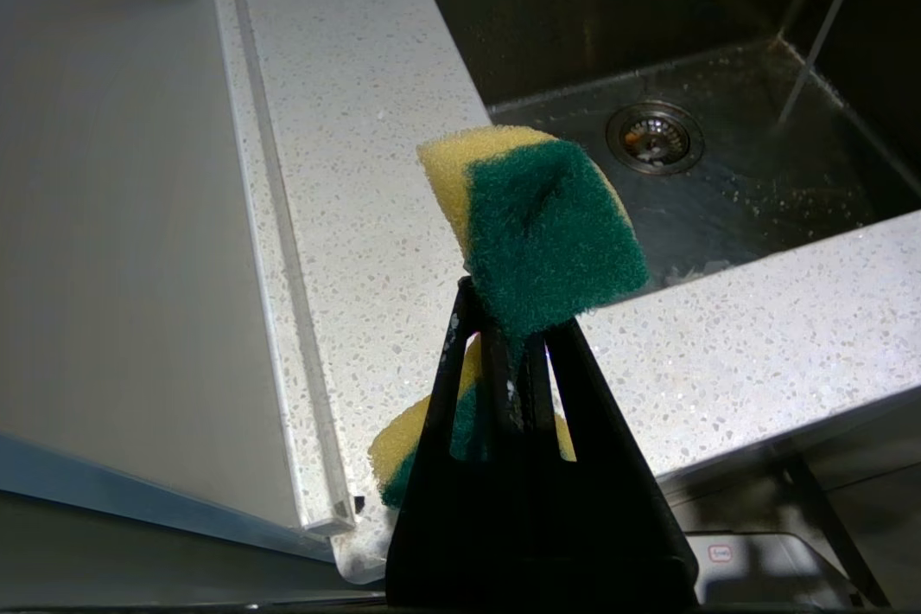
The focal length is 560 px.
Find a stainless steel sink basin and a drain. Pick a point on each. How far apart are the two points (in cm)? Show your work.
Stainless steel sink basin: pixel (651, 75), depth ~ 71.5 cm
Drain: pixel (654, 137), depth ~ 67.9 cm
Difference across the image ~ 9.2 cm
Depth difference = 71.5 - 67.9 = 3.6 cm
Total distance = sqrt(difference across the image**2 + depth difference**2) = sqrt(9.2**2 + 3.6**2) = 9.9 cm
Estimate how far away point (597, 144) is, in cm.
67.8
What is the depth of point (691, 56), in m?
0.715
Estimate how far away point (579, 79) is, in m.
0.700
